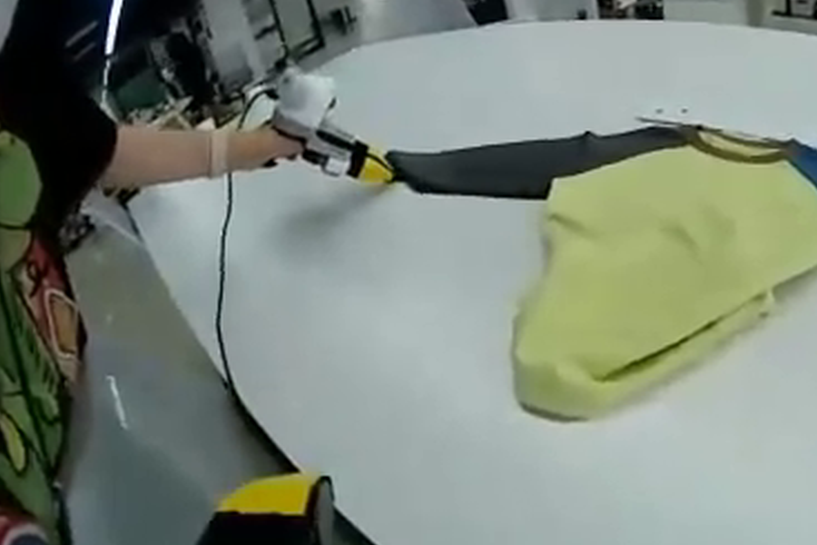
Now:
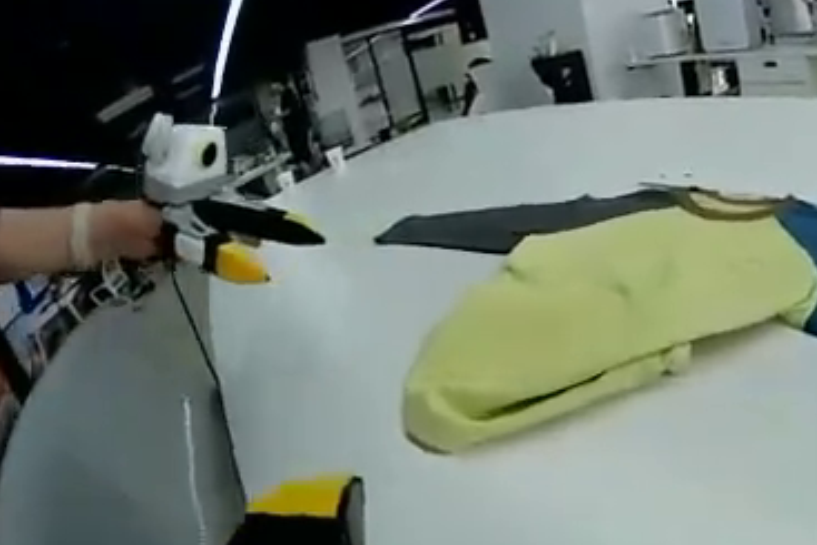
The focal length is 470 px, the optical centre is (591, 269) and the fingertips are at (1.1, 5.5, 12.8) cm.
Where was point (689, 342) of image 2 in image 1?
[772, 288]
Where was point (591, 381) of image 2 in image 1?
[704, 332]
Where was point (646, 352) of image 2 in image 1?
[744, 300]
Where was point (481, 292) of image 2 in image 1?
[560, 247]
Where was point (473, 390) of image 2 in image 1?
[600, 353]
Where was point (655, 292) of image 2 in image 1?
[721, 241]
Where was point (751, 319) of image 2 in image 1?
[810, 264]
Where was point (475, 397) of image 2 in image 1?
[604, 359]
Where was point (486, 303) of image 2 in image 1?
[569, 259]
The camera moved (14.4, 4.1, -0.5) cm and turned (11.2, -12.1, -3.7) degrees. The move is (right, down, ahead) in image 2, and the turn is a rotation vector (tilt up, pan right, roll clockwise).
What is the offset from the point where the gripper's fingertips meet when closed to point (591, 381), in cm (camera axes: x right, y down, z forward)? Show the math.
In image 1: (704, 332)
Lens distortion: small
With the camera's turn undone = (704, 332) rotated by (-11.2, 12.1, 3.7) degrees = (817, 451)
Parallax in x = 817 - 591 = 226 px
Pixels from centre = 817 - 591 = 226 px
Depth = (focal length * move right - pixels from centre * move ahead) / parallax = (470 * 14.4 - 226 * (-0.5)) / 226 = (6768 - (-113)) / 226 = 6881 / 226 = 30.4 cm
Right of the camera ~ 0.0 cm
Down from the camera ~ 7.4 cm
Offset = (right, down, depth) - fingertips = (0.0, 7.4, 30.4) - (1.1, 5.5, 12.8) = (-1.1, 1.9, 17.6) cm
If I closed now, would that point be between the fingertips? no
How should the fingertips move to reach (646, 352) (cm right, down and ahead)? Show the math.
In image 1: (744, 300)
Lens distortion: small
With the camera's turn undone = (744, 300) rotated by (-11.2, 12.1, 3.7) degrees = (866, 418)
Parallax in x = 866 - 646 = 220 px
Pixels from centre = 866 - 591 = 275 px
Depth = (focal length * move right - pixels from centre * move ahead) / parallax = (470 * 14.4 - 275 * (-0.5)) / 220 = (6768 - (-137.5)) / 220 = 6905.5 / 220 = 31.4 cm
Right of the camera = (x - centre x) * depth / focal length = (646 - 591) * 31.4 / 470 = 3.7 cm
Down from the camera = (y - centre y) * depth / focal length = (352 - 269) * 31.4 / 470 = 5.5 cm
Offset = (right, down, depth) - fingertips = (3.7, 5.5, 31.4) - (1.1, 5.5, 12.8) = (2.6, 0.0, 18.6) cm
If I closed now, would that point be between the fingertips? no
